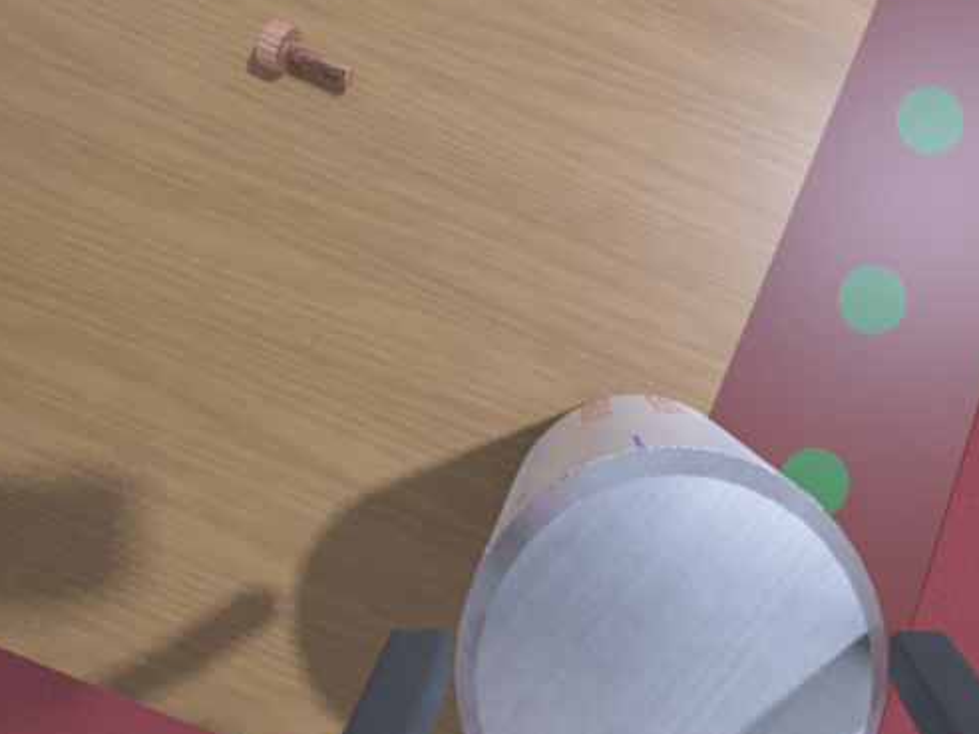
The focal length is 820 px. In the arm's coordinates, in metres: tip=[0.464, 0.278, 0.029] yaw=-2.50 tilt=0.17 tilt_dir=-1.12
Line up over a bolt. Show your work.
Bolt: pixel (289, 52)
Where the gripper would land: (668, 649)
Offset right in the picture ≈ -0.099 m
Offset up in the picture ≈ 0.131 m
Picture right, in the arm's axes = (cos(yaw), sin(yaw)) = (cos(-2.50), sin(-2.50)) = (-0.801, -0.598)
Picture up, in the arm's axes = (-sin(yaw), cos(yaw)) = (0.598, -0.801)
Move = offset right × picture right + offset up × picture up = -0.099 × (-0.801, -0.598) + 0.131 × (0.598, -0.801) = (0.158, -0.046) m
Goal = tip + move = (0.464, 0.278) + (0.158, -0.046) = (0.622, 0.232) m
Length of the move = √(0.158² + (-0.046)²) = 0.165 m
Lined up to begin with (within 0.02 m)? 0.165 ≥ 0.02, so no
